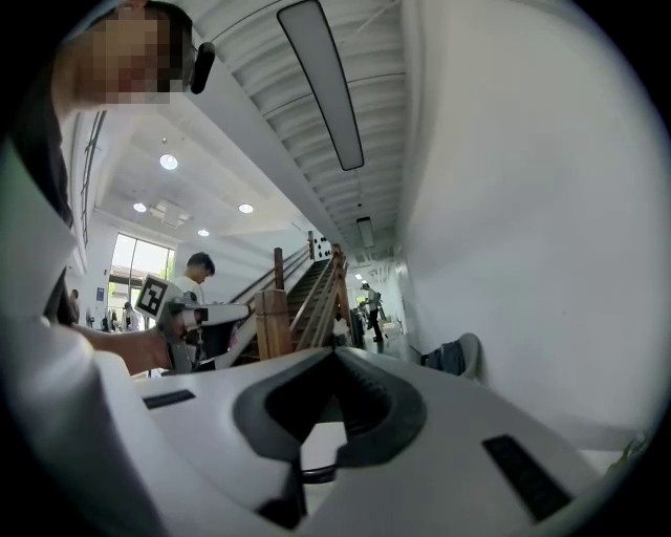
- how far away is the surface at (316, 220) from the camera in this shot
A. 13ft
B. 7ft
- B
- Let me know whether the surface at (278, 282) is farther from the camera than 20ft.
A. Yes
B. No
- B
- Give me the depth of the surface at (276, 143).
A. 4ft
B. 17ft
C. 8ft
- A
